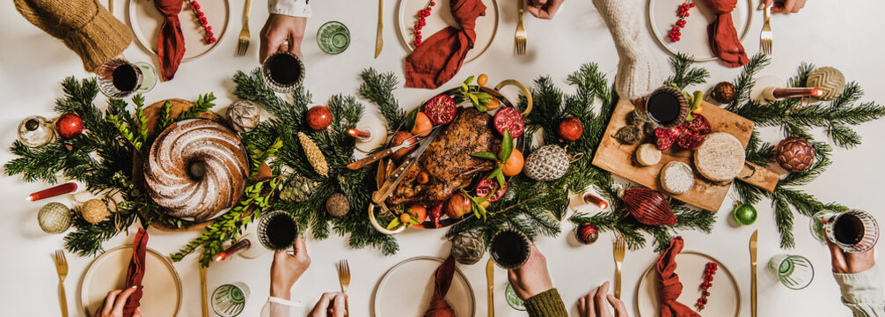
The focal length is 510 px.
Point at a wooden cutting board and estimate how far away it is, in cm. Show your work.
Position in the image: (703, 186)
Edges: (596, 149), (778, 175)
Span in pixels = √((778 - 596)² + (175 - 149)²) = 184 px
Actual span ≈ 44.9 cm
Distance from the camera = focal length × actual span / span in pixels = 510 × 44.9 / 184 = 124.5 cm
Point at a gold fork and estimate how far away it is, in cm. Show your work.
Position in the image: (618, 262)
Edges: (616, 298), (620, 235)
Span in pixels = √((620 - 616)² + (298 - 235)²) = 63 px
Actual span ≈ 15.3 cm
Distance from the camera = focal length × actual span / span in pixels = 510 × 15.3 / 63 = 123.9 cm
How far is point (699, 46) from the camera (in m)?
1.255
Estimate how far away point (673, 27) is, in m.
1.247
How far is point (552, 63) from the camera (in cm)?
126.1
